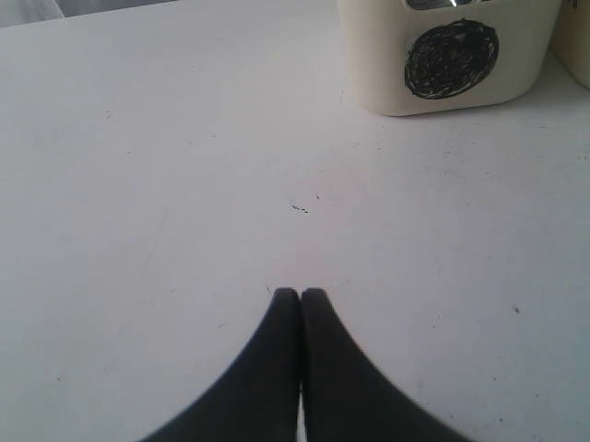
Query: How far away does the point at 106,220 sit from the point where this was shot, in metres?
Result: Roughly 0.347 m.
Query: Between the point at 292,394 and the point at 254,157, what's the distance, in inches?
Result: Around 12.2 in, point to point.
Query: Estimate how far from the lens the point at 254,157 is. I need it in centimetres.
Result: It's roughly 37.6 cm from the lens.
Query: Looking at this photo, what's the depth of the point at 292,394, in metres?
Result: The depth is 0.074 m.
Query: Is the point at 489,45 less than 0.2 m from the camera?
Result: no
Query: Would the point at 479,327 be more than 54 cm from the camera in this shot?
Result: no
